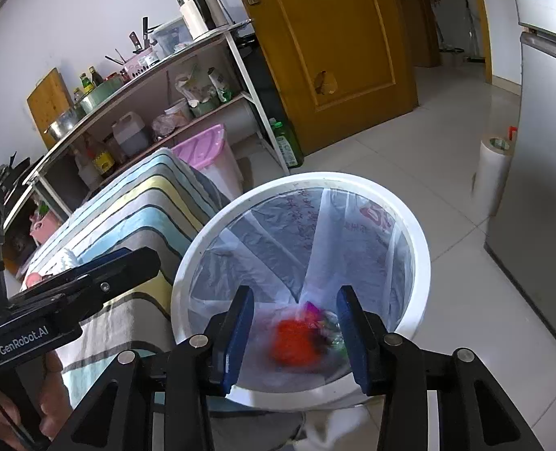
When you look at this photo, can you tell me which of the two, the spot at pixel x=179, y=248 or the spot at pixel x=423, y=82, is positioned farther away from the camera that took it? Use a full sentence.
Of the two, the spot at pixel x=179, y=248 and the spot at pixel x=423, y=82, the farther is the spot at pixel x=423, y=82.
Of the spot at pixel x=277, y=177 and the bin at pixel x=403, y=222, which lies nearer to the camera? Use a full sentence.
Out of the spot at pixel x=277, y=177 and the bin at pixel x=403, y=222, closest to the camera is the bin at pixel x=403, y=222.
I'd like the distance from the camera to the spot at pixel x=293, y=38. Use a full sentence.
The estimated depth of the spot at pixel x=293, y=38 from the camera is 0.856 m.
